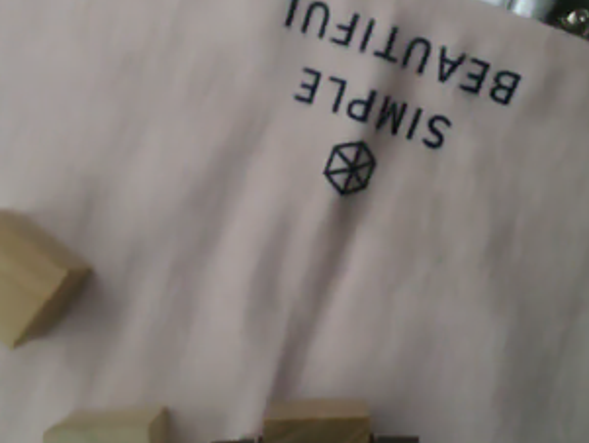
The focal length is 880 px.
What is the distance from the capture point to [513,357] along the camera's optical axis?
28.5cm

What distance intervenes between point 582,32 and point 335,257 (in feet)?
0.35

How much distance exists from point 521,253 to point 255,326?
90 millimetres

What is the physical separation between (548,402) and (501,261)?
48 millimetres

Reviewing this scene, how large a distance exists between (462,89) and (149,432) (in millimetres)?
145

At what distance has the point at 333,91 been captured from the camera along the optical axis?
28.5cm

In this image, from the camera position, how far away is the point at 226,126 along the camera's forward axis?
288 millimetres

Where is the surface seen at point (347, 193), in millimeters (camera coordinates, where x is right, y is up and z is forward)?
(17, 9, 286)

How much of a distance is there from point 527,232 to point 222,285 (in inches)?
3.97

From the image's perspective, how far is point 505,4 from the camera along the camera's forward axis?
0.947 feet

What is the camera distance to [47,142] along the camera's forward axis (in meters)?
0.29

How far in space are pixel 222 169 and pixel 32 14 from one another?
0.259ft

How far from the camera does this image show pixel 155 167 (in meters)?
0.29

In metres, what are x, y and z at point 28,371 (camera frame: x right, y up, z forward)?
(-0.085, -0.048, 0.290)

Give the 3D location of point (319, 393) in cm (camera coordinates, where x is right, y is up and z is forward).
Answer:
(0.8, -5.5, 28.7)

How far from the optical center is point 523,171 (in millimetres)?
285

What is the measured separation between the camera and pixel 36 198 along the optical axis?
0.953ft

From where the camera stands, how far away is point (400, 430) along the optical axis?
28.6cm
